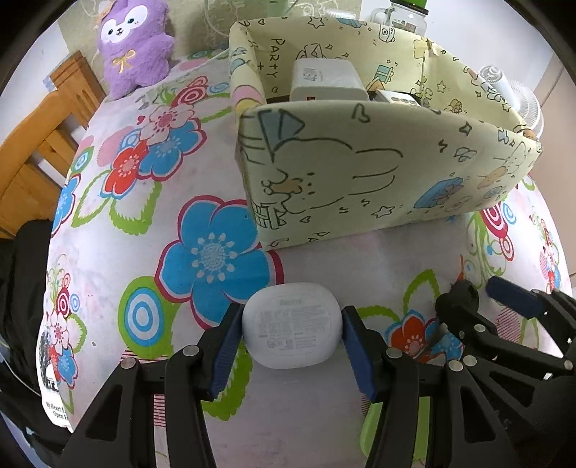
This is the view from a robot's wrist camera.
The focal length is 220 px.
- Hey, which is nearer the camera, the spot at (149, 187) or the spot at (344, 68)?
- the spot at (344, 68)
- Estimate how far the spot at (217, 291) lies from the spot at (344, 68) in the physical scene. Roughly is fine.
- 7 inches
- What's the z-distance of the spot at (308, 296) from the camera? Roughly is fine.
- 4 inches
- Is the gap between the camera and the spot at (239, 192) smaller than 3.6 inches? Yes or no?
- no
